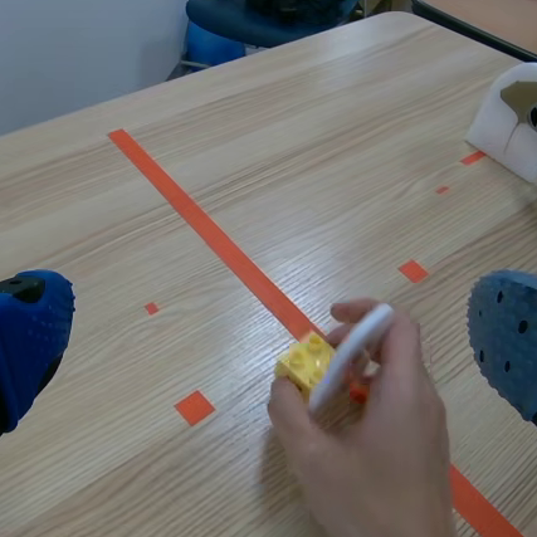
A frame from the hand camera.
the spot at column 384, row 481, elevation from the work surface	0.078 metres
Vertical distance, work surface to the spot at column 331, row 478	0.067 metres
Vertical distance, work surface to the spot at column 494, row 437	0.000 metres
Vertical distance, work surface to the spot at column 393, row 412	0.091 metres
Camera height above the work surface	0.307 metres
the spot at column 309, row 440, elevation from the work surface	0.066 metres
